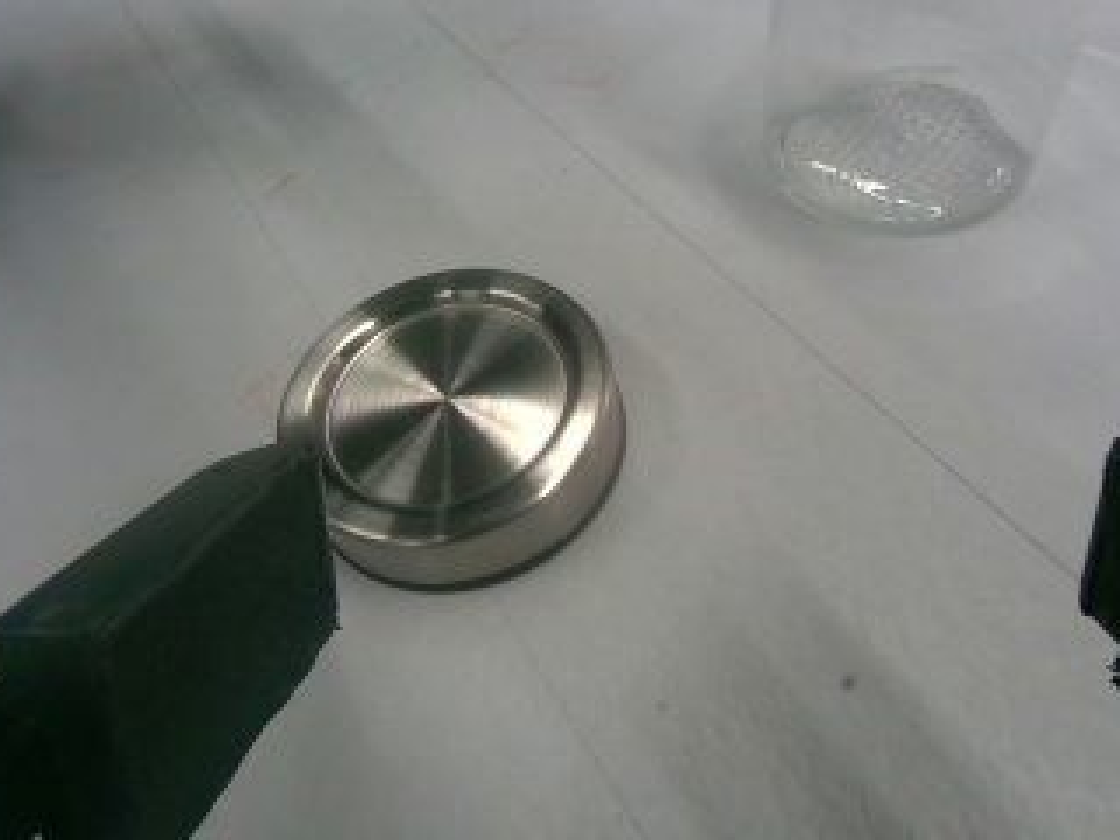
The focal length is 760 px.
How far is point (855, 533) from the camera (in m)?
0.153
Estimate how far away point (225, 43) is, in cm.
29.0
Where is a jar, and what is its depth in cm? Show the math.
Position in the image: (901, 148)
Edge pixels: (768, 117), (1051, 117)
Apparent span = 1051 − 768 = 283 px
Real span ≈ 8.3 cm
Distance from the camera = focal length × real span ÷ apparent span = 760 × 8.3 ÷ 283 = 22.3 cm
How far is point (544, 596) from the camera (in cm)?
15.1
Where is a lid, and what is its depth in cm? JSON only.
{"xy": [453, 421], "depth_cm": 15.6}
